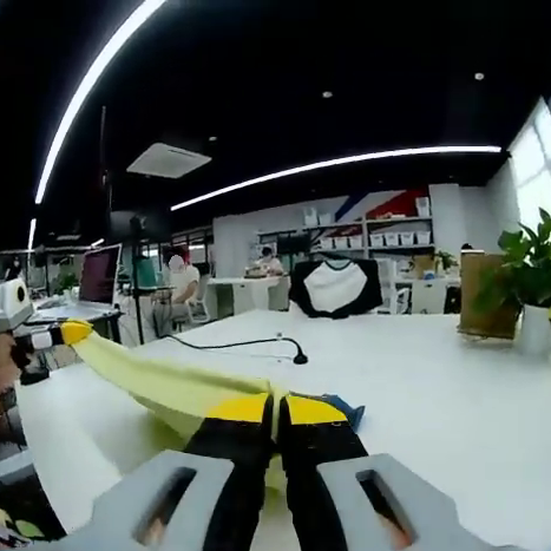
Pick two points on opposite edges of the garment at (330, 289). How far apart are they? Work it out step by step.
Actual size ≈ 45.6 cm
Opposite edges: (290, 291), (380, 287)
Size in pixels = √((380 - 290)² + (291 - 287)²) = 90 px
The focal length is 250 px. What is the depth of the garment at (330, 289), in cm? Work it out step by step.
Depth = focal length × actual size / size in pixels = 250 × 45.6 / 90 = 126.7 cm
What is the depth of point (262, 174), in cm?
415.6
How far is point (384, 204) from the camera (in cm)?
482.4
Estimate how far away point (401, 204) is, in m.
4.606
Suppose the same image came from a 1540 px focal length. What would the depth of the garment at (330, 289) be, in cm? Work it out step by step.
Depth = focal length × actual size / size in pixels = 1540 × 45.6 / 90 = 780.3 cm
